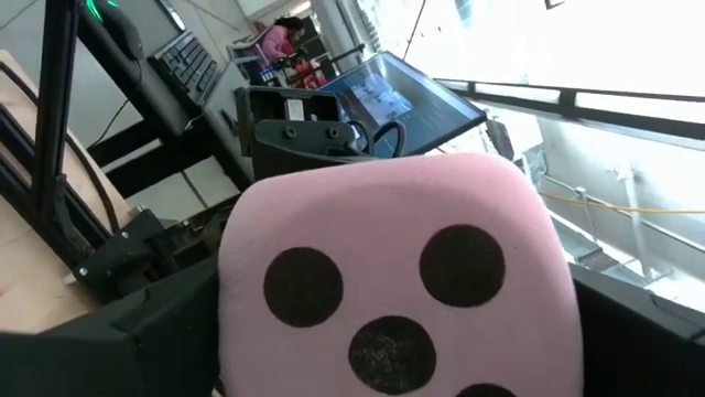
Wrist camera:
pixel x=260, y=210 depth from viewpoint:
8.4 cm
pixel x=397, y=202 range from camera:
8.1 cm
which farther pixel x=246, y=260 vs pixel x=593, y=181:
Pixel x=593, y=181
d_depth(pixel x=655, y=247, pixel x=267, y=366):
310.9 cm
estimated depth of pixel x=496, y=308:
7.7 cm
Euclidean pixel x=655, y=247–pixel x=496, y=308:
412.9 cm
